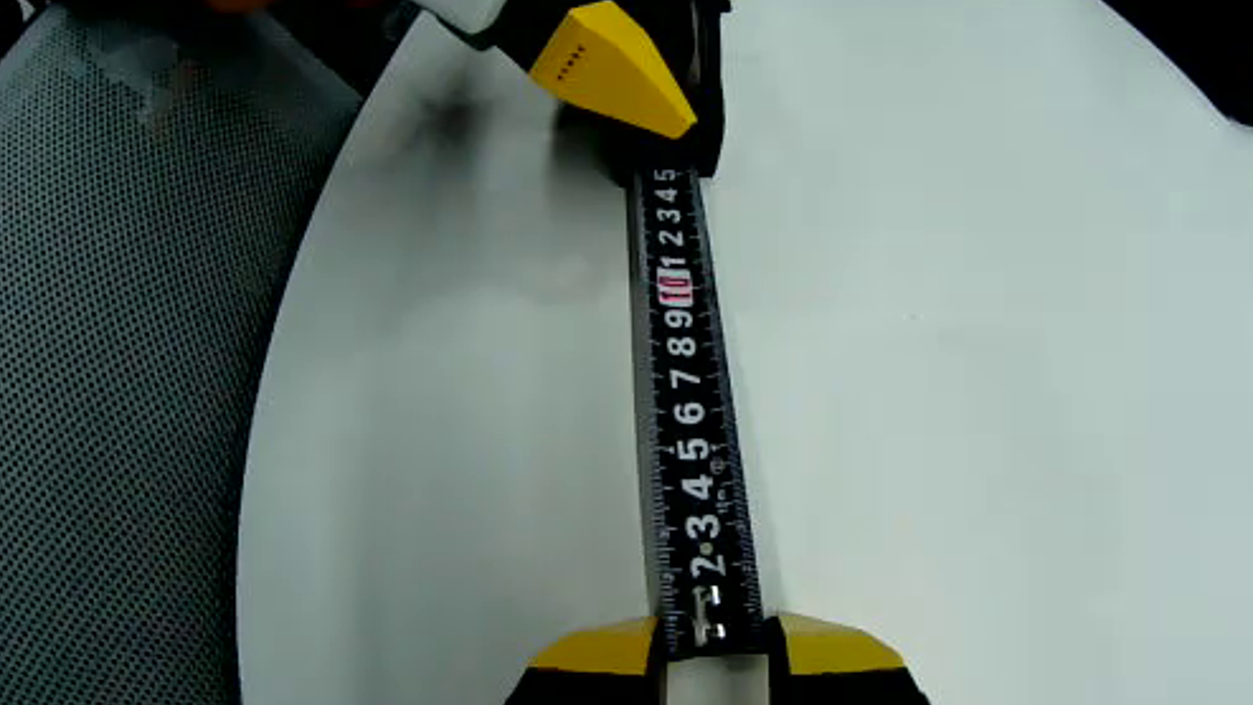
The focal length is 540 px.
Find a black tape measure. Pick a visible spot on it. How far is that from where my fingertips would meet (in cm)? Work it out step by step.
Where the fingertips would meet: at (717, 613), depth ≈ 12.5 cm
Black tape measure: at (693, 503), depth ≈ 12.6 cm
Forward = object depth - fingertip depth = 12.6 - 12.5 = 0.1 cm
Right of the fingertips ≈ -0.6 cm
Down from the fingertips ≈ -2.9 cm
Distance = sqrt(forward^2 + right^2 + down^2) = sqrt(0.1^2 + (-0.6)^2 + (-2.9)^2) = 3.0 cm
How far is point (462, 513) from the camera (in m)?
0.140
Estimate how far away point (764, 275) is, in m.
0.169
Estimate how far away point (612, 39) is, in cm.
12.6
